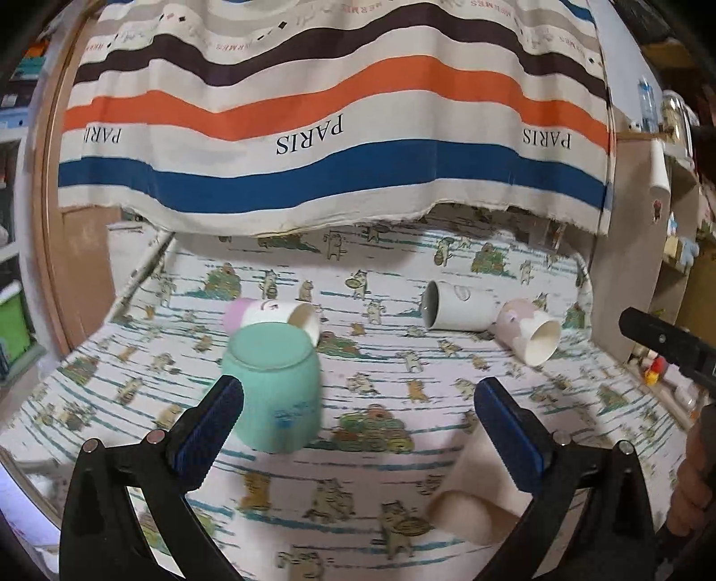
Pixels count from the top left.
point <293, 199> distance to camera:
0.378 meters
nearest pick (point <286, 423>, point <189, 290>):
Point <286, 423>
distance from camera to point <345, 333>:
0.417 meters
